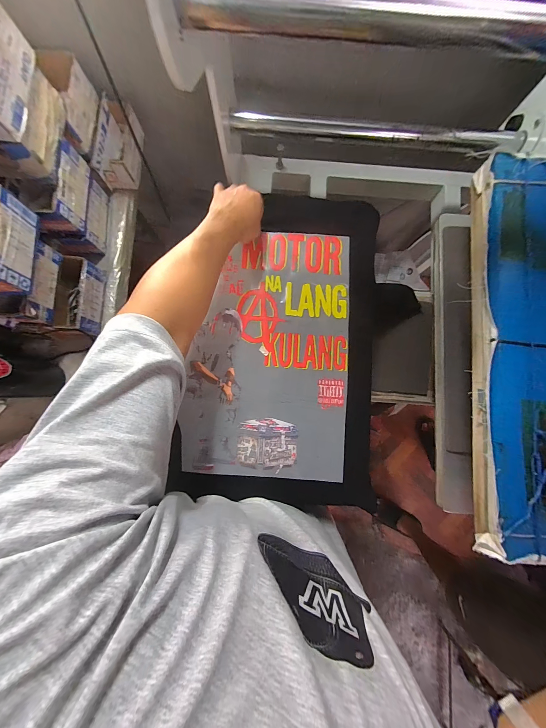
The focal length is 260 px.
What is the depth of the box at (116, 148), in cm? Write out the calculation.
Opposite edges: (126, 103), (117, 190)
Actual span ≈ 20.6 cm
Apparent span = √((126 - 117)² + (190 - 103)²) = 87 px
Depth = focal length × actual span / apparent span = 260 × 20.6 / 87 = 61.6 cm
